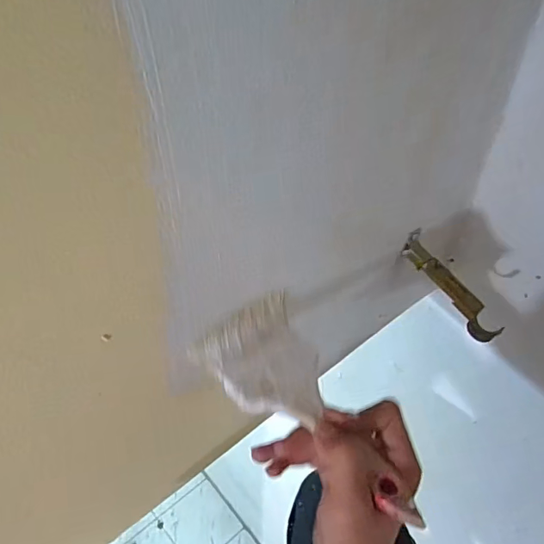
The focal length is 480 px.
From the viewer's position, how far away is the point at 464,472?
0.85 metres

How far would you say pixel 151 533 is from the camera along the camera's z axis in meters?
2.31

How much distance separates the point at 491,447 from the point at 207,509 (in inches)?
78.32

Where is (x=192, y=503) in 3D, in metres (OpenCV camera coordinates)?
(-0.399, 1.158, 2.421)

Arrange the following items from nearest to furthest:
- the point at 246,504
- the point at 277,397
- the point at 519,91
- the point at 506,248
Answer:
the point at 277,397 → the point at 519,91 → the point at 506,248 → the point at 246,504

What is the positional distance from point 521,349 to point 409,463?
377 mm

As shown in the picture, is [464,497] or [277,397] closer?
[277,397]

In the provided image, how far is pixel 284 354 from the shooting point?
1.211 feet

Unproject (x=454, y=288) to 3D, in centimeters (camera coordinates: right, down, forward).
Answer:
(18.7, 1.7, 49.7)

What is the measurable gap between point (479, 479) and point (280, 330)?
0.63 metres

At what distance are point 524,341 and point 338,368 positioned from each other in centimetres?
40.2

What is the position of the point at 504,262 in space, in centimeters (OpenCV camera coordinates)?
(28.3, -1.2, 58.7)

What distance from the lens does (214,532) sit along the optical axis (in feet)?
7.67

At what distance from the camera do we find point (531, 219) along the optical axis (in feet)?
1.75

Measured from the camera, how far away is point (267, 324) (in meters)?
0.39

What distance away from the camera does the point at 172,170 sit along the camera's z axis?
0.25 meters

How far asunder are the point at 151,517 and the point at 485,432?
6.790 ft

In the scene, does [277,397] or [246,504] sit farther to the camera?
[246,504]

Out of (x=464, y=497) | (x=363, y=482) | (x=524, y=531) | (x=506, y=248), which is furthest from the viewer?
(x=464, y=497)

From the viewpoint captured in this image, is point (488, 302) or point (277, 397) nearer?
point (277, 397)

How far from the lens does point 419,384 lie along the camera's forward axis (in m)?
0.81

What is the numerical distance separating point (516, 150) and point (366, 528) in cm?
41.0

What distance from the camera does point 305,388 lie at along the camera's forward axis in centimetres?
35.2
